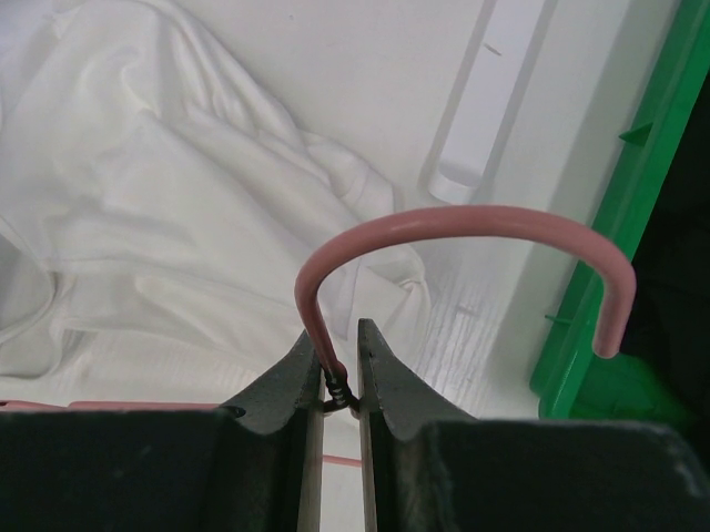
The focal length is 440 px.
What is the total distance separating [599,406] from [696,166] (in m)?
0.159

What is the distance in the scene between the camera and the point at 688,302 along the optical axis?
24.6 cm

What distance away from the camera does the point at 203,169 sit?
0.896 ft

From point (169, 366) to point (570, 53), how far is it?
1.093ft

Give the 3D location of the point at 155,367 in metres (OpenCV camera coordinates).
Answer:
(-0.128, 0.063, 0.278)

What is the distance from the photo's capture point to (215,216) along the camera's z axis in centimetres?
27.8

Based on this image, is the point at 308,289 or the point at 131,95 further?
the point at 131,95

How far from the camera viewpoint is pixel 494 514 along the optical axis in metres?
0.029

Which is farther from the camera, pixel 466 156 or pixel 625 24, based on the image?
pixel 625 24

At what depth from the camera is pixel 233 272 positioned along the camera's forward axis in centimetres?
27.9

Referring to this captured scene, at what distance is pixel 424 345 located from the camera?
0.281 meters

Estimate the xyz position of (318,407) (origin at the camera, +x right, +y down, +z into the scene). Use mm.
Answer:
(-8, 29, 91)

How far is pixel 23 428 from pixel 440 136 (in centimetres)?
28.0

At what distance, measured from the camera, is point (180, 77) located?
0.272 meters

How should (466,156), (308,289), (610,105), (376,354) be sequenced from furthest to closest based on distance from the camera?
(610,105) > (466,156) > (376,354) > (308,289)

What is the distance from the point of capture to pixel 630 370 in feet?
0.922

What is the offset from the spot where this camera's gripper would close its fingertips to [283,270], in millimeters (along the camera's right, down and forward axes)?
(-42, -19, 130)

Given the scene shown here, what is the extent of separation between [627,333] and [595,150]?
0.393ft

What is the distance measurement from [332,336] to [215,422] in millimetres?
244

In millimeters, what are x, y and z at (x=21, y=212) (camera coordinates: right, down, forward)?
(-214, -37, 275)

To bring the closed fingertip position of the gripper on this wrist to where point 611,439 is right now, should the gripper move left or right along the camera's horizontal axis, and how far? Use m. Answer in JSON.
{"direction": "right", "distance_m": 0.023}

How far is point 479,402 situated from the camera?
282mm

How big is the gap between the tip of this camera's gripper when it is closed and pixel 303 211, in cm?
14.4

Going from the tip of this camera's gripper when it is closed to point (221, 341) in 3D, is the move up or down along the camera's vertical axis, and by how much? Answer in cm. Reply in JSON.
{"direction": "down", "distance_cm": 2.6}

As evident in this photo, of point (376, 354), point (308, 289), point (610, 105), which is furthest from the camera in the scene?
point (610, 105)

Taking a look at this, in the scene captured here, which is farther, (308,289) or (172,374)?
(172,374)

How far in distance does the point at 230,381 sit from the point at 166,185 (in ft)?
0.432
